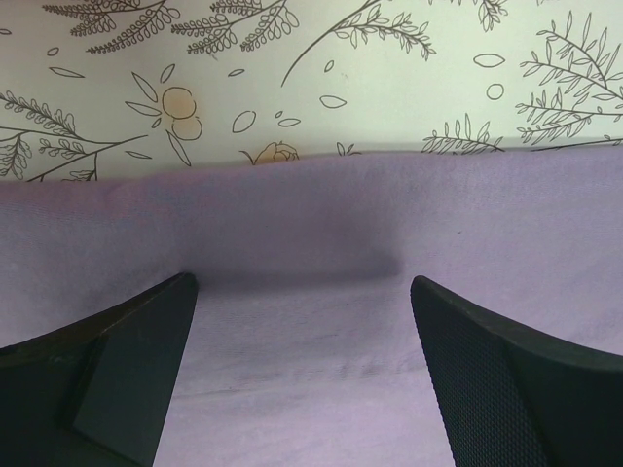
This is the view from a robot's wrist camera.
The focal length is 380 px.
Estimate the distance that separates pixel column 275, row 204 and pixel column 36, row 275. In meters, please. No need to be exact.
Around 0.09 meters.

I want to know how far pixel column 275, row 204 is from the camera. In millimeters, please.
Around 141 millimeters.

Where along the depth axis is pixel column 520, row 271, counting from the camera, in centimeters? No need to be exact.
Around 17 centimeters.

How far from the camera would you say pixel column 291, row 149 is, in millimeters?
Around 134 millimeters.

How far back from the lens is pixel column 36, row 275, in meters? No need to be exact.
Around 0.14 meters.

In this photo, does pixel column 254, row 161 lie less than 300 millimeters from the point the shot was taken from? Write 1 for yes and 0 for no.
1

